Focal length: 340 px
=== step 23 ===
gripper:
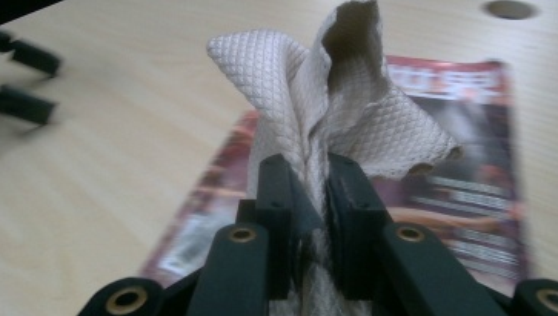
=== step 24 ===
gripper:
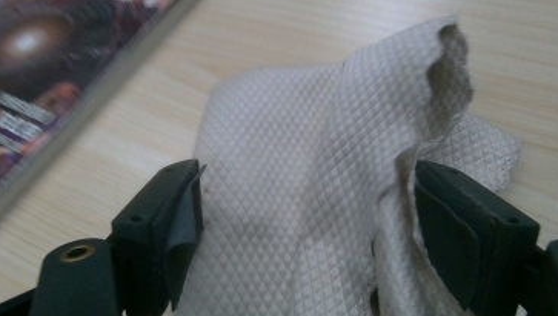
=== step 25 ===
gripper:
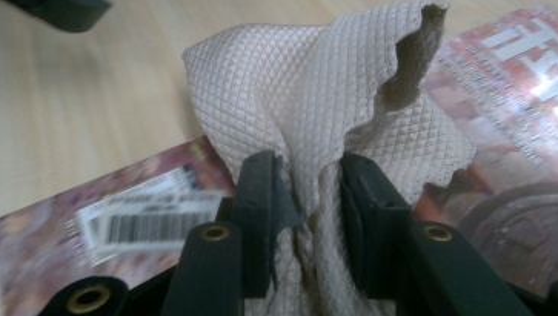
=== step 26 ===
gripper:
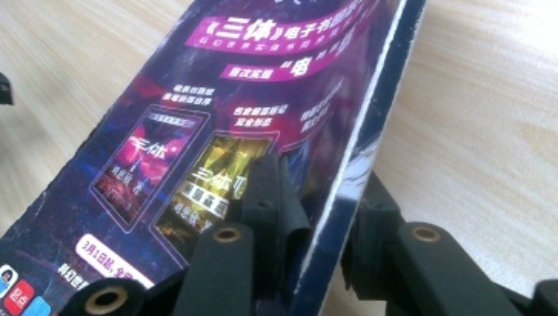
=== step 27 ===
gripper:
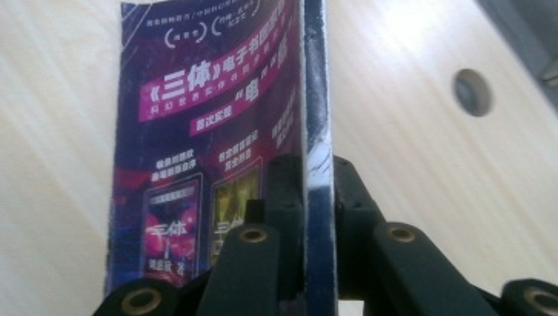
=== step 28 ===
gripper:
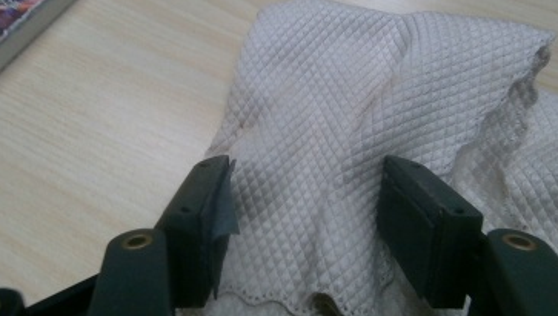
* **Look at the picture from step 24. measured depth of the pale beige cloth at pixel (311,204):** 4 inches
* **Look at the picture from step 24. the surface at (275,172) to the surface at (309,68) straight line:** 2 inches
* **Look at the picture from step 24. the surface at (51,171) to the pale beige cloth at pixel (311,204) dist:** 5 inches
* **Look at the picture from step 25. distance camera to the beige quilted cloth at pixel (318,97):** 4 inches
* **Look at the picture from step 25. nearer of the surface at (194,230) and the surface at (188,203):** The surface at (194,230)
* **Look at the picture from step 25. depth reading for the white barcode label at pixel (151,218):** 4 inches
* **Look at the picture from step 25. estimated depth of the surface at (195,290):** 2 inches
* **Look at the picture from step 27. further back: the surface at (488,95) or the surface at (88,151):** The surface at (488,95)
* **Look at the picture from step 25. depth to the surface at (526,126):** 5 inches
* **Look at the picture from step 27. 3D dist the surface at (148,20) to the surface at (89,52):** 2 inches
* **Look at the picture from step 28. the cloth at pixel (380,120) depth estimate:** 4 inches
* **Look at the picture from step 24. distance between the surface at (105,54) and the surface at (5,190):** 3 inches
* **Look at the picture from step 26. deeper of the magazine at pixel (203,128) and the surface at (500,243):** The magazine at pixel (203,128)
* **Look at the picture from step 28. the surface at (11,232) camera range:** 4 inches
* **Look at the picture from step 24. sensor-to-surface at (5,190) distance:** 5 inches
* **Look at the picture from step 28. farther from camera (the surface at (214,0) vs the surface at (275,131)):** The surface at (214,0)
